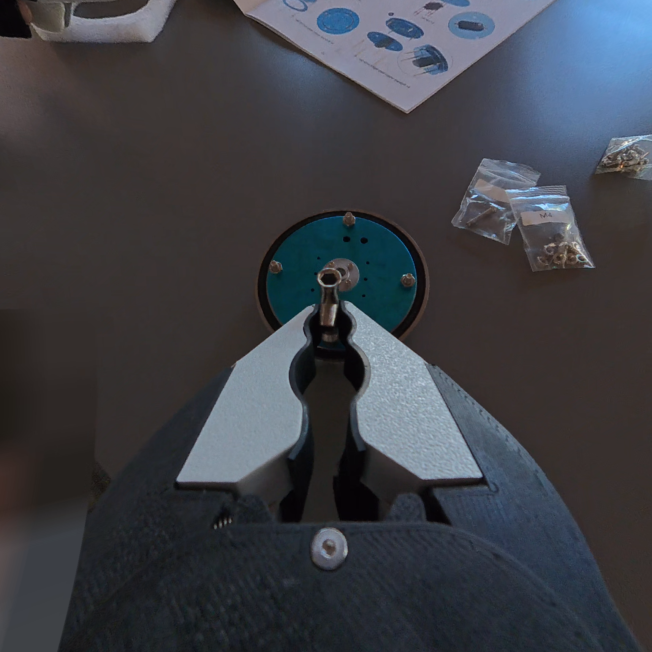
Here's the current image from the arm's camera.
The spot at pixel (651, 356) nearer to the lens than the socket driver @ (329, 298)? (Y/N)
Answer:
N.
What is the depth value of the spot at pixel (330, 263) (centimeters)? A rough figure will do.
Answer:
Approximately 17 cm.
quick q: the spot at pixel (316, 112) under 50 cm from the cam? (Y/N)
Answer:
Y.
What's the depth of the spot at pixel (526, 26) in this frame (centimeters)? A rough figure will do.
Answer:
I'd say 27 cm.
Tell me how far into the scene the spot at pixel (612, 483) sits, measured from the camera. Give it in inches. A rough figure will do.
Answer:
Roughly 6 in from the viewpoint.
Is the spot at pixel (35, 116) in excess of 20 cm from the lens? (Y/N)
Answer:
Y.
